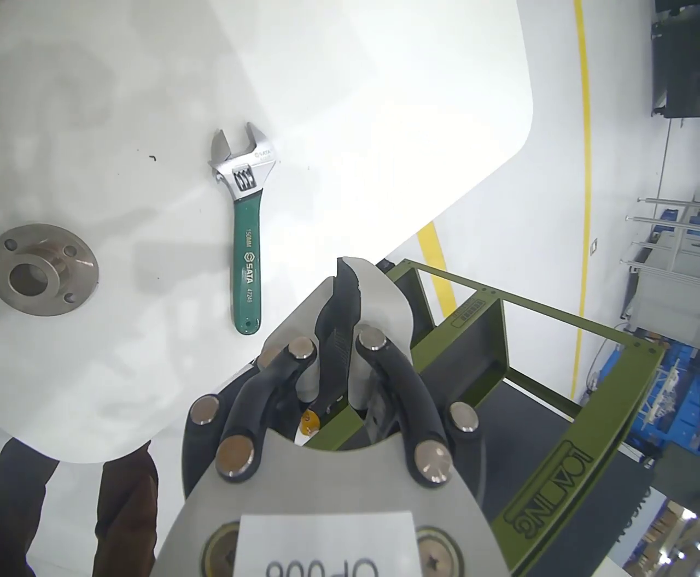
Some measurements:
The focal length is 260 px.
the surface at (175, 31) depth value	5.8 inches
the surface at (483, 53) depth value	9.9 inches
the surface at (338, 164) depth value	8.6 inches
the surface at (413, 199) depth value	10.4 inches
the surface at (410, 156) depth value	9.8 inches
the surface at (462, 60) depth value	9.5 inches
